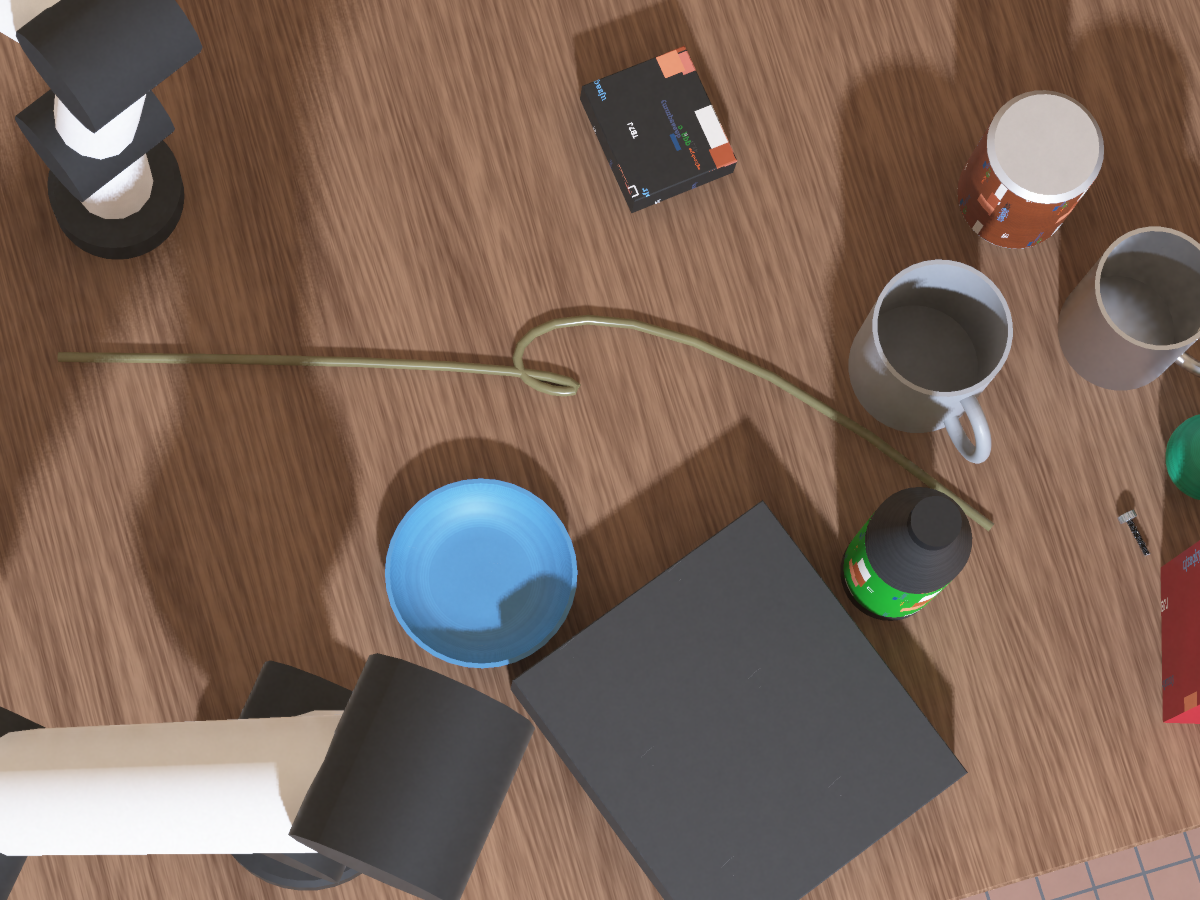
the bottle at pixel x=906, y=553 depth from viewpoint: 1.75 m
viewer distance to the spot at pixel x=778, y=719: 1.83 m
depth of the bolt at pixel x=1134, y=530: 1.91 m
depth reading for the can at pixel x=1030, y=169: 1.85 m
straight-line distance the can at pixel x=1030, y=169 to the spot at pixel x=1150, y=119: 0.17 m
